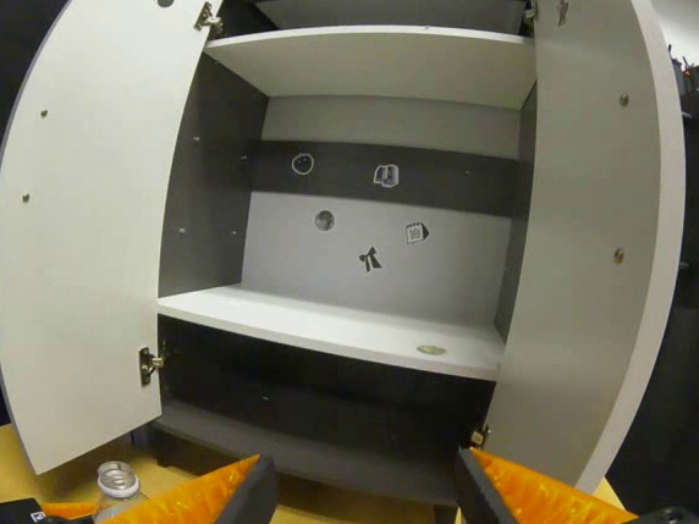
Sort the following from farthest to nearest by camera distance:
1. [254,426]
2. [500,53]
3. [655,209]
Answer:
[254,426] → [500,53] → [655,209]

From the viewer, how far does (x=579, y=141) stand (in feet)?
0.80

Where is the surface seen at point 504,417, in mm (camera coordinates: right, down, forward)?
(151, 170, 331)

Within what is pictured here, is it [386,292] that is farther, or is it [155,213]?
[386,292]

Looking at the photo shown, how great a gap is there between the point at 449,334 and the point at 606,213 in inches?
15.46

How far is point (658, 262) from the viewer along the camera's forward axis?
0.13 meters

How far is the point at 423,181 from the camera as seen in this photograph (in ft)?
2.14

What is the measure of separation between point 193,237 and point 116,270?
16.8 centimetres

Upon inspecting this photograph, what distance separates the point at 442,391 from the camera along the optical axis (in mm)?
709

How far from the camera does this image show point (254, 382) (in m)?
0.76

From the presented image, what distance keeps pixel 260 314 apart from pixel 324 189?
0.29 metres

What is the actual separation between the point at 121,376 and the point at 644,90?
0.62 m

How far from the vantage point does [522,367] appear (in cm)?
31.6

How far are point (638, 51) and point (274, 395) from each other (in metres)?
0.79

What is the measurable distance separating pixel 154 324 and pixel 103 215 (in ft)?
0.66

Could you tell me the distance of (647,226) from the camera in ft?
0.47

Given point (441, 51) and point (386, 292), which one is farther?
point (386, 292)

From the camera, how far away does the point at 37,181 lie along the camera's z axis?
0.30 meters

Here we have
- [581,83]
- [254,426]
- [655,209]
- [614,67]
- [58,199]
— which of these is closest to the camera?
[655,209]

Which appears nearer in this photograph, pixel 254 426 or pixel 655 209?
pixel 655 209

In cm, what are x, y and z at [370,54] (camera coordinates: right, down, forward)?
(2.9, -35.0, 50.4)

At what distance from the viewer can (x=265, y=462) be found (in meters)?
0.13

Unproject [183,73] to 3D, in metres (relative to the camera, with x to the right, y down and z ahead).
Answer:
(-0.239, -0.313, 0.470)
